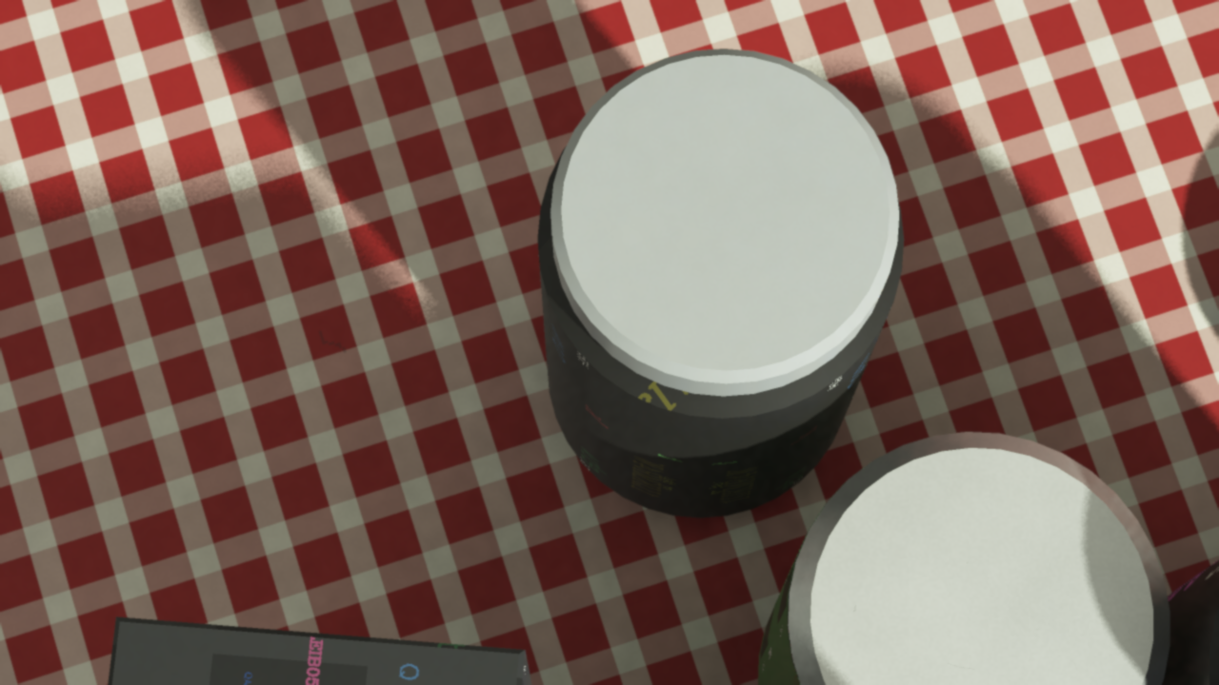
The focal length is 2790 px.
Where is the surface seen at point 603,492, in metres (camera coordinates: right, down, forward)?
(-0.001, 0.035, 0.653)

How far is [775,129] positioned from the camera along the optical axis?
528mm

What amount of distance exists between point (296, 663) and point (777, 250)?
14.5cm

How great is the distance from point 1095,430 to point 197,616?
0.703 ft

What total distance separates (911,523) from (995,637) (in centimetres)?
2.7

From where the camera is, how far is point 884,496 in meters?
0.542

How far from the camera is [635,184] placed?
0.525m

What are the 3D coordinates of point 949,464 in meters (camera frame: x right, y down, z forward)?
(0.066, 0.024, 0.543)

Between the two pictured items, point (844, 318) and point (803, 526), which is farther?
point (803, 526)

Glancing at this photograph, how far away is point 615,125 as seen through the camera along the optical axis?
1.732 feet

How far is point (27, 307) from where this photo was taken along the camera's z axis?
0.663 m

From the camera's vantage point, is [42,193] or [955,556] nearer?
[955,556]

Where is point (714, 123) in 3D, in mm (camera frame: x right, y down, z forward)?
(20, -41, 528)

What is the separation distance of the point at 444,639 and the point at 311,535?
4.0cm

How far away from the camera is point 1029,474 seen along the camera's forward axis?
0.543 m

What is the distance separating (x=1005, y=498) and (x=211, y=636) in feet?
0.601

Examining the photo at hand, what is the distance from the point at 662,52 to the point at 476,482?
0.115 meters

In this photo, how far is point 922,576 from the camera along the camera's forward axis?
53.8 cm

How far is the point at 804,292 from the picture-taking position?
52.1 cm

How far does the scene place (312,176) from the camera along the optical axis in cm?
67.1

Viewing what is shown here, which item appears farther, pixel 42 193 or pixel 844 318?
pixel 42 193
